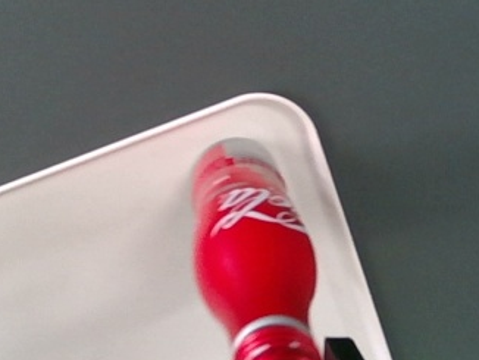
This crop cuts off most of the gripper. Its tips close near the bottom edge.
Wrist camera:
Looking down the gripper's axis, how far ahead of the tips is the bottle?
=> ~6.4 cm
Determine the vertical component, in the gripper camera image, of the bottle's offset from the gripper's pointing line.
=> up 0.3 cm
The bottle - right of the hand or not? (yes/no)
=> yes
